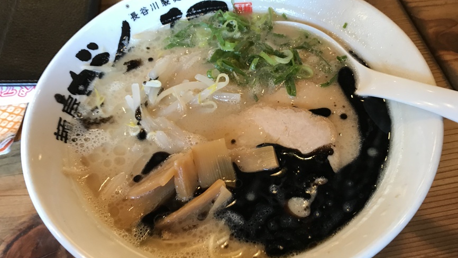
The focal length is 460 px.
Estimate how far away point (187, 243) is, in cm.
21.9
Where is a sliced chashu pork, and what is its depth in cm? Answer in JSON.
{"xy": [283, 129], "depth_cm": 26.0}
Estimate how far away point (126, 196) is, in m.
0.234
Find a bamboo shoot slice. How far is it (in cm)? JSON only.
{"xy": [193, 205], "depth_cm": 22.3}
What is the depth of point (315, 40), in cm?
29.2
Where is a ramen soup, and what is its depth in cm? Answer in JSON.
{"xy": [227, 142], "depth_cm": 26.0}
